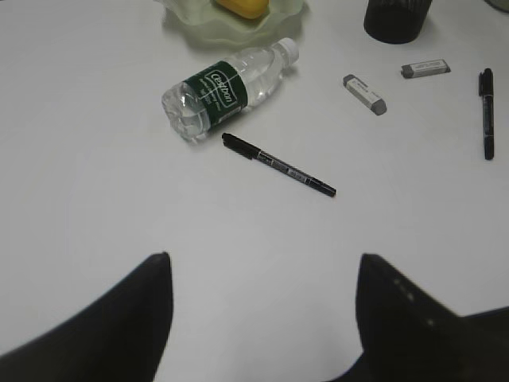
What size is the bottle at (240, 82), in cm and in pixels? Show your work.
Physical size: about 17.6 cm
Edge pixels: (170, 121), (298, 52)
Size in pixels = sqrt((298 - 170)^2 + (121 - 52)^2) = 145 px
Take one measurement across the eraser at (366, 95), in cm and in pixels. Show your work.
Physical size: about 6.6 cm
Edge pixels: (345, 76), (385, 112)
Size in pixels = sqrt((385 - 345)^2 + (112 - 76)^2) = 54 px
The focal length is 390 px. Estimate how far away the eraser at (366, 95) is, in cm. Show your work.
Distance from the camera = focal length * physical size / size in pixels = 390 * 6.6 / 54 = 47.7 cm
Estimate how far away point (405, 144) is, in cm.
43.8
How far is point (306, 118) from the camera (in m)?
0.46
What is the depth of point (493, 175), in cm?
41.5
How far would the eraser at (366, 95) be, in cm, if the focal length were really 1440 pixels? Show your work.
Distance from the camera = focal length * physical size / size in pixels = 1440 * 6.6 / 54 = 176.0 cm
